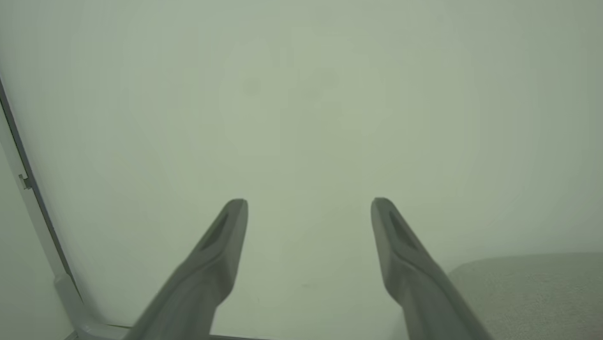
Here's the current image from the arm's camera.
<question>what is distance of the spot at (136, 156) to the camera</question>
<answer>0.690 metres</answer>
<question>Which of the spot at (131, 128) and the spot at (389, 243) is the camera farther from?</question>
<answer>the spot at (131, 128)</answer>
<question>Could you estimate how far the spot at (85, 210) is from the camera?</question>
<answer>0.774 metres</answer>
<question>How far from the camera would you say the spot at (472, 40) is?</question>
<answer>0.461 metres</answer>
<question>From where this photo was taken, how far away is the spot at (206, 95)?</question>
<answer>0.607 metres</answer>
<question>Say whether the spot at (314, 316) is located less than 1 metre from the camera that shot this. Yes or no?</question>
<answer>yes</answer>
